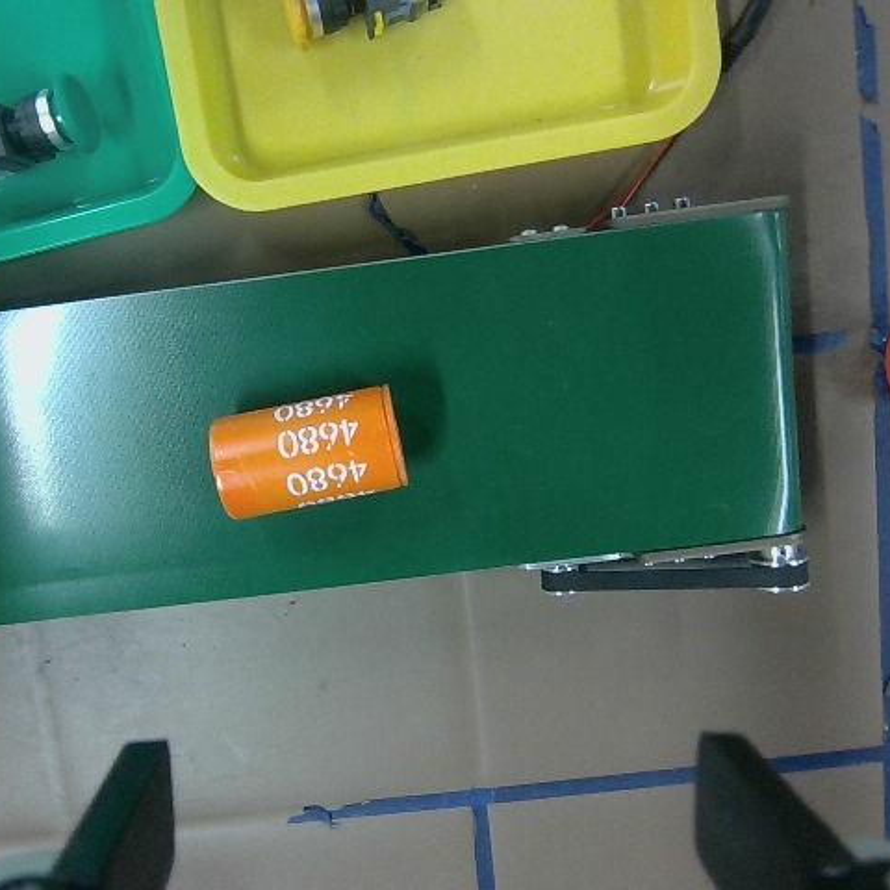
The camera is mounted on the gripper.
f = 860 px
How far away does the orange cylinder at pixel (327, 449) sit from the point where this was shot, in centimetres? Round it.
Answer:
Approximately 37 centimetres.
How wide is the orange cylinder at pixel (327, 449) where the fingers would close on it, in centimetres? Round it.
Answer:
About 4 centimetres, judging by the image.
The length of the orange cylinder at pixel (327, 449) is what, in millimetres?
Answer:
My estimate is 81 millimetres.
